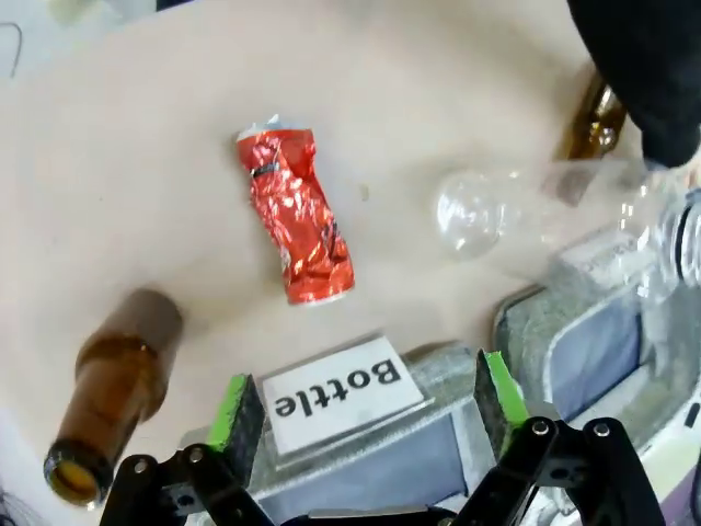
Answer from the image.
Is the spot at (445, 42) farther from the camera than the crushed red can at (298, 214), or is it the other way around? The spot at (445, 42) sits farther back.
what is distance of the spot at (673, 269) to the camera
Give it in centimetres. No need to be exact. About 15 cm.
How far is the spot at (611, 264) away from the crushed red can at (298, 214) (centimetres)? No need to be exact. The distance is about 20 cm.
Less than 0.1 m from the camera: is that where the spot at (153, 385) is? Nope.
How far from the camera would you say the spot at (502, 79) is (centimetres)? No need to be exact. Depth: 34 cm.
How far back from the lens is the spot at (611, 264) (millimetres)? About 173 mm.
